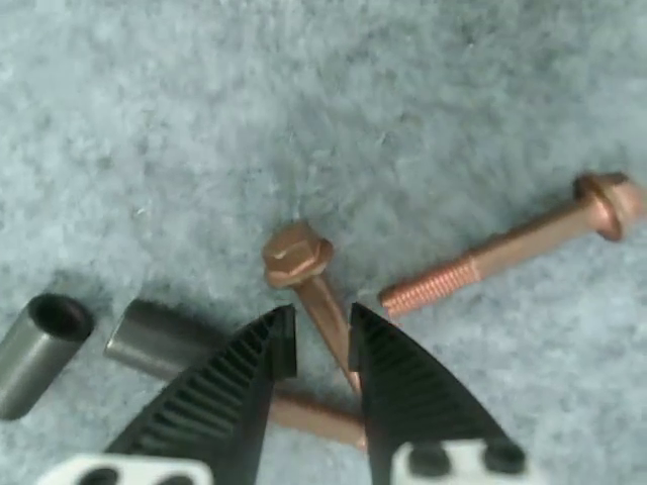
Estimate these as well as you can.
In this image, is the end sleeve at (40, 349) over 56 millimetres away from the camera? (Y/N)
Y
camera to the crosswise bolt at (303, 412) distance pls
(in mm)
142
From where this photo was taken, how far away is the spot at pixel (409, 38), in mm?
119
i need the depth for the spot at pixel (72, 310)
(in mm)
130
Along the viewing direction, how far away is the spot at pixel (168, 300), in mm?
136
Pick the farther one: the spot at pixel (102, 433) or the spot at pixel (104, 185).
spot at pixel (102, 433)
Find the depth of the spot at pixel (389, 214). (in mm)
134
